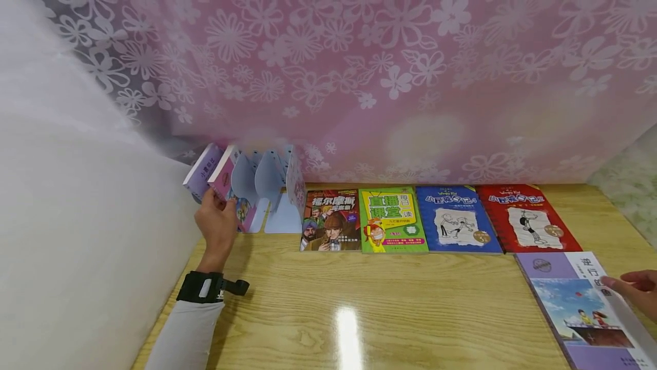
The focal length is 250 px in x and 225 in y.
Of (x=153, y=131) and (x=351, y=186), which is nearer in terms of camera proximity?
(x=153, y=131)

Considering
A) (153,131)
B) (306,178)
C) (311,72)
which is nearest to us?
(311,72)

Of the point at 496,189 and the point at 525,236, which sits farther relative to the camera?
the point at 496,189

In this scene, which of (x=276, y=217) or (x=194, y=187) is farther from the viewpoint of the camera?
(x=276, y=217)

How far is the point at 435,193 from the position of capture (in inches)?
25.59

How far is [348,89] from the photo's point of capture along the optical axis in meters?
0.46

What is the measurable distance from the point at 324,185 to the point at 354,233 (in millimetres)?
191

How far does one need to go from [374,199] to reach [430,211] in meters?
0.14

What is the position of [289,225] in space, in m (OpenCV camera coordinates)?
(-0.088, 0.114, 0.629)

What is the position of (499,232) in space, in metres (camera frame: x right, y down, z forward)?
(0.394, 0.118, 0.552)

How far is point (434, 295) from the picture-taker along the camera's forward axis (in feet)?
1.59

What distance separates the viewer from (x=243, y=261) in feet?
1.91

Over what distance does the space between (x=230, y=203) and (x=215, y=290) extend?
0.607 feet

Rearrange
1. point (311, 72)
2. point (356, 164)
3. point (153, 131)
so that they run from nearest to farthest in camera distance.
point (311, 72) < point (153, 131) < point (356, 164)

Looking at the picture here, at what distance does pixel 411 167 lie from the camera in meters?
0.60

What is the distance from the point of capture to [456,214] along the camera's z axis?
59.5 centimetres

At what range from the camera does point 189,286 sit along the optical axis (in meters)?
0.43

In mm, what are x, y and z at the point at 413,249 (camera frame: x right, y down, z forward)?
(199, 157, 550)

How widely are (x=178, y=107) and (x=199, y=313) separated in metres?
0.41

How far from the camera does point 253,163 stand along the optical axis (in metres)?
0.65

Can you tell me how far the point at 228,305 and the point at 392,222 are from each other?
415 millimetres

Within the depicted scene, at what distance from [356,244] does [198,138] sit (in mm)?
464

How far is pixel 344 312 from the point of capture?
1.560 feet
